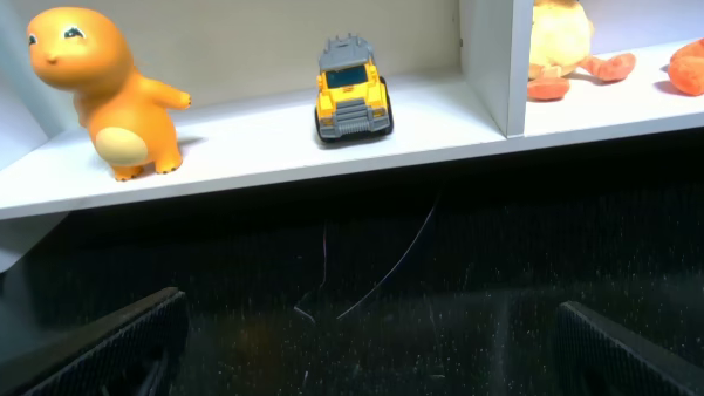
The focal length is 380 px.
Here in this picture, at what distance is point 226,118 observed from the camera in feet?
1.398

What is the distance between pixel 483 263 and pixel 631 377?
245 mm

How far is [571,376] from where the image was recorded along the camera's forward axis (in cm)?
8.7

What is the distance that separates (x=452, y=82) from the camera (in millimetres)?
398

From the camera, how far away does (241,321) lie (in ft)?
0.986

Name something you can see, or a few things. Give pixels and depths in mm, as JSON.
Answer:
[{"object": "orange dinosaur toy", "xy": [102, 89], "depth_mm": 294}, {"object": "yellow toy truck", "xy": [353, 89], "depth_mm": 309}]

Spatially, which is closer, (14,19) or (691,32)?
(691,32)

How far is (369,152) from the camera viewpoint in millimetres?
300

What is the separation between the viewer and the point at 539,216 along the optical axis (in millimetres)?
342

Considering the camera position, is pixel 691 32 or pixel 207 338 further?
pixel 691 32

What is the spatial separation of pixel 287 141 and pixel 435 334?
20.6 centimetres

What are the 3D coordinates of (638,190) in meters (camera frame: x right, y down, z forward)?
(0.262, -0.007, 0.345)

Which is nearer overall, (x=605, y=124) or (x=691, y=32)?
(x=605, y=124)

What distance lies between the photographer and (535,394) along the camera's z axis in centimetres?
21.5

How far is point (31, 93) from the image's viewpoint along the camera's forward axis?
18.25 inches

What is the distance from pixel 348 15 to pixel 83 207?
322 mm

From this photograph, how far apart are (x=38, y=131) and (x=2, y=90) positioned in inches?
2.23

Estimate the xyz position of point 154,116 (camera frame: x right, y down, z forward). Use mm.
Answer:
(-167, -69, 319)
